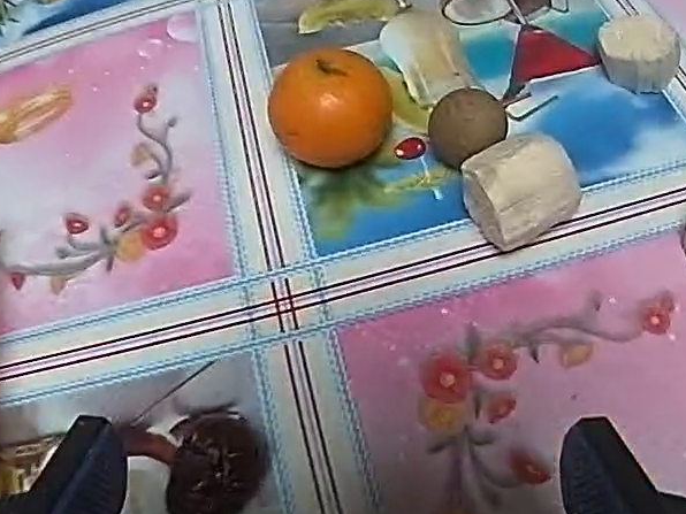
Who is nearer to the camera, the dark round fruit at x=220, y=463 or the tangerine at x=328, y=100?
dark round fruit
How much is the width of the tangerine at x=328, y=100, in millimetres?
35
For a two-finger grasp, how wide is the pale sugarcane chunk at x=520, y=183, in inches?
1.1
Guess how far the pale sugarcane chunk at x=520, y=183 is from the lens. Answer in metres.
0.170
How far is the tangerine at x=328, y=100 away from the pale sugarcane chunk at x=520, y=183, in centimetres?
5.6
